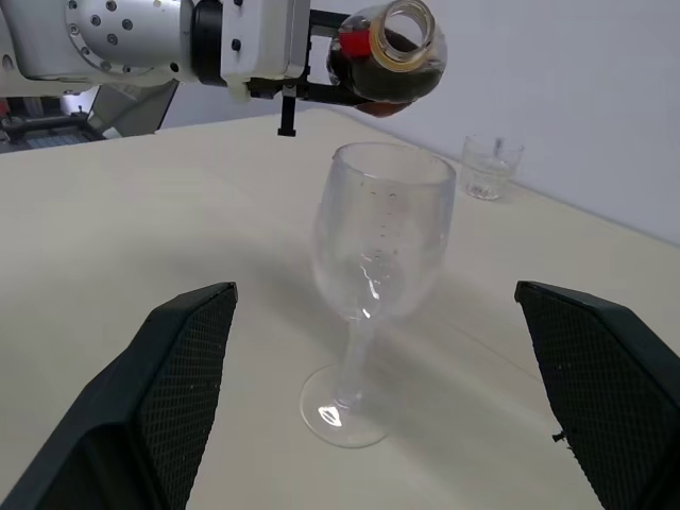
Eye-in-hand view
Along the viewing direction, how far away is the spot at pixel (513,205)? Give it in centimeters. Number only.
65
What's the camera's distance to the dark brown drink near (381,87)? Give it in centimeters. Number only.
22
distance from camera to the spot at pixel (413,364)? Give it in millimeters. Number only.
345
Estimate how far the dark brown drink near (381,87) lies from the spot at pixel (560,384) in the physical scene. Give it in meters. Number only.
0.18
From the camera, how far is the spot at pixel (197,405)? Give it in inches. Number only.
3
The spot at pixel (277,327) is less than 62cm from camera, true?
Yes.
